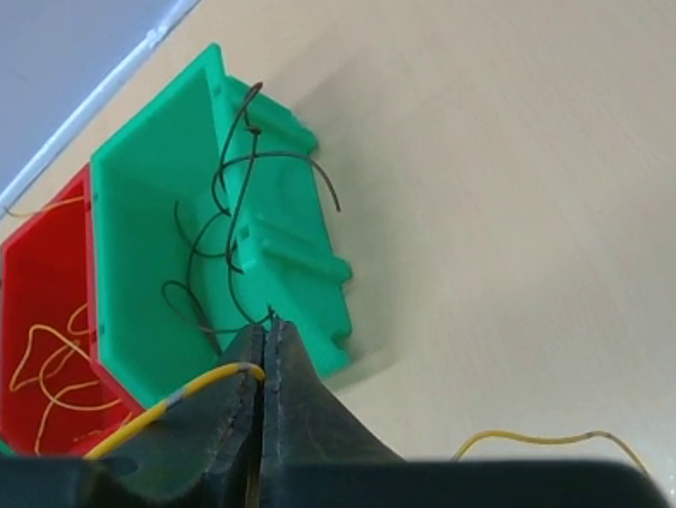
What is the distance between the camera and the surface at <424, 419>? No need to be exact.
31 cm from the camera.
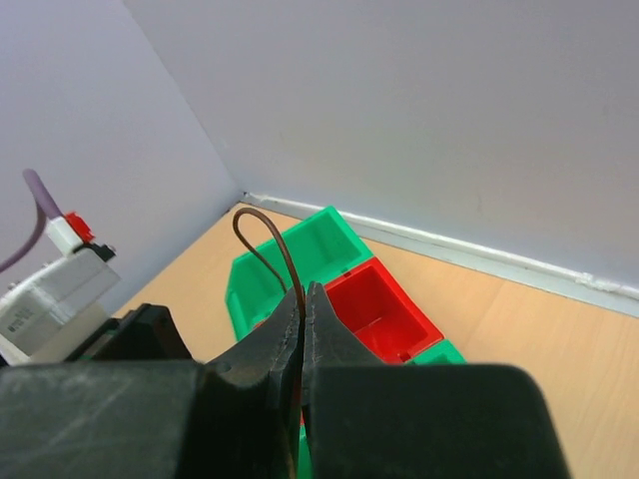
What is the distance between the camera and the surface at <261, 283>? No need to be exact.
51 cm from the camera.
